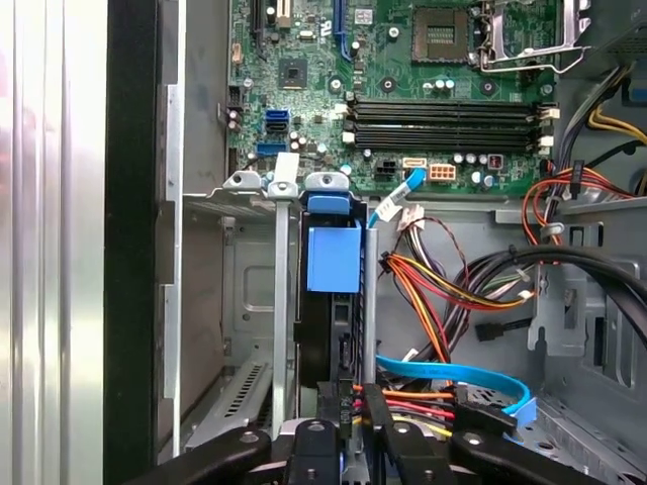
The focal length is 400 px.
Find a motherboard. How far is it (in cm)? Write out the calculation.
Pixel: (371, 88)
Endpoints: (229, 95), (552, 99)
Size in the image = √((552 - 229)² + (99 - 95)²) = 323 px
Physical size ≈ 24.0 cm
Distance = focal length · physical size / size in the image = 400 · 24.0 / 323 = 29.7 cm
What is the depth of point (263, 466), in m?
0.101
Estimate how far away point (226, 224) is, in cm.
31.4
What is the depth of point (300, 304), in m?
0.166
